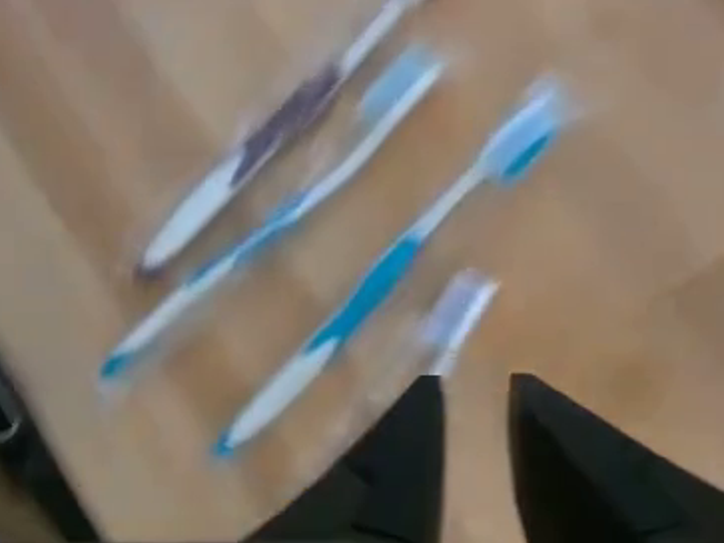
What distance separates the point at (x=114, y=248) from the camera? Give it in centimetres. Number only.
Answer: 29.0
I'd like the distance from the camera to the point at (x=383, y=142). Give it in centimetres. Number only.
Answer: 25.3
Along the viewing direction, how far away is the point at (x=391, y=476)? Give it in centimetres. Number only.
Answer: 6.9
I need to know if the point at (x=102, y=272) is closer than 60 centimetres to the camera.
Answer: Yes.
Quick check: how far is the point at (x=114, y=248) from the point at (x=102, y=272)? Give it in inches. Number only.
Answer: 0.5
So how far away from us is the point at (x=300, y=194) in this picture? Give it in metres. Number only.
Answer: 0.264
